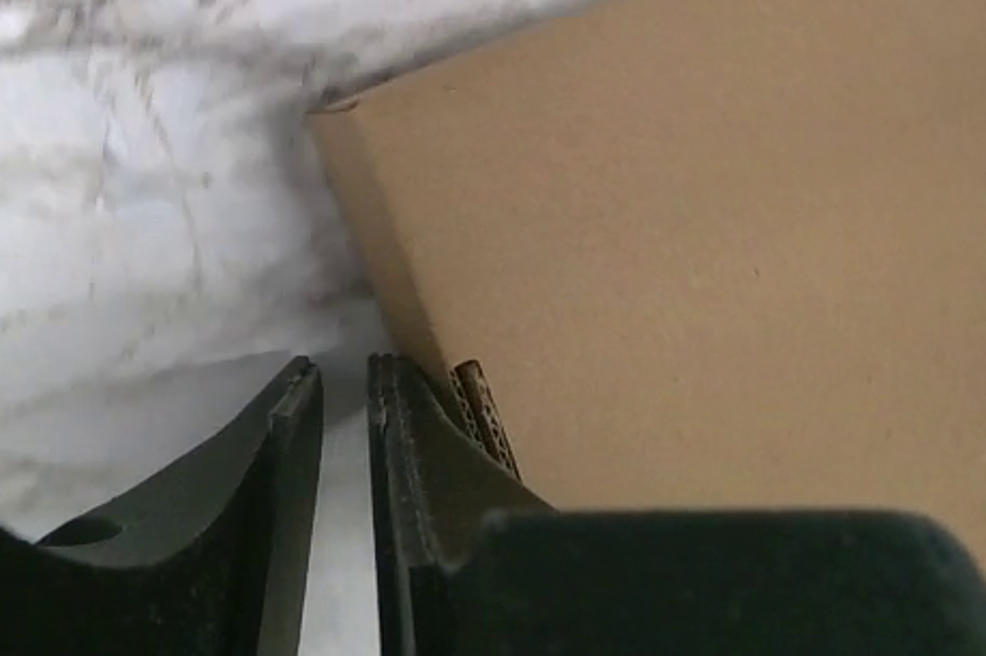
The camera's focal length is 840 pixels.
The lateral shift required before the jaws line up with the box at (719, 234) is 7.1 centimeters to the right.
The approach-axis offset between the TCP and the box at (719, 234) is 2.6 centimeters.
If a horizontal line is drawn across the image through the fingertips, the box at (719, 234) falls above it.
